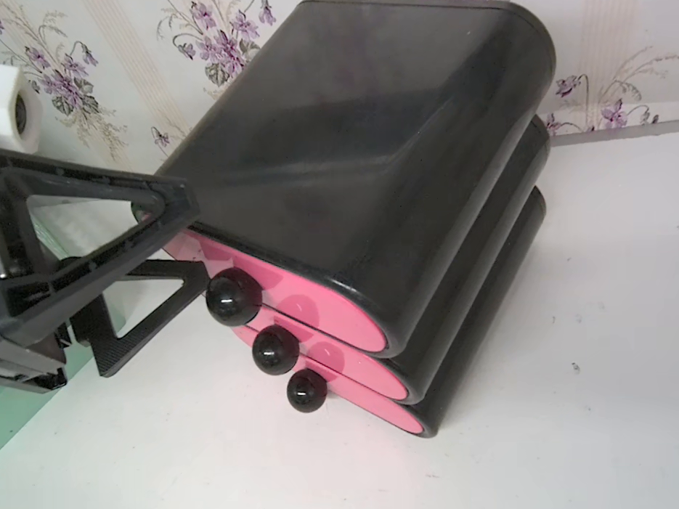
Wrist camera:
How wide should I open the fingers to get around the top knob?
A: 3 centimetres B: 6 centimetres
A
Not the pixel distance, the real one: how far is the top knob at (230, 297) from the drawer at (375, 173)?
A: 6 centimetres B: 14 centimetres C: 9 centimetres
C
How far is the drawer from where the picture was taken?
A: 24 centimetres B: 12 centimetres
A
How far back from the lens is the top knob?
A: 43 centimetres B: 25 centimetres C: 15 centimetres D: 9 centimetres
B
